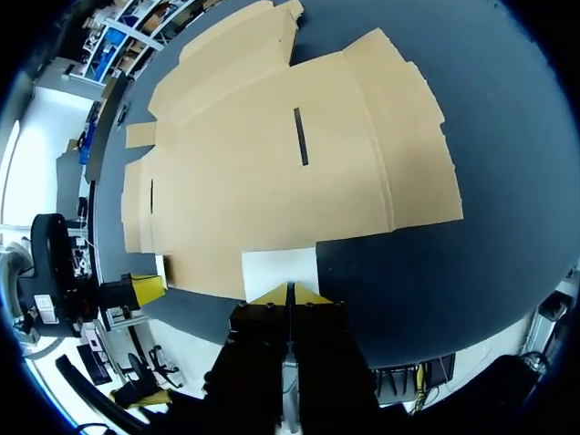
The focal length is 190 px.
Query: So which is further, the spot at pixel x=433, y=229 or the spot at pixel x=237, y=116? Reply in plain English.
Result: My answer is the spot at pixel x=237, y=116.
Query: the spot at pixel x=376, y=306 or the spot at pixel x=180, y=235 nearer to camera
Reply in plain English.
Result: The spot at pixel x=376, y=306, it seems.
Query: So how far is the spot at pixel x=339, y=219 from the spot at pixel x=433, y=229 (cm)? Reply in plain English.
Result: Best guess: 5.4 centimetres.
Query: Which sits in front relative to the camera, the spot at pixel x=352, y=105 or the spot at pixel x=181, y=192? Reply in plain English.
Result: The closer one is the spot at pixel x=352, y=105.
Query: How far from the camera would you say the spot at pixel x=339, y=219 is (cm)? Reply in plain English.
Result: 10.3 centimetres, roughly.
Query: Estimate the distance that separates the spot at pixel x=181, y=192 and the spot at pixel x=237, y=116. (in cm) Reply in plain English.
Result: It's about 8.8 centimetres.
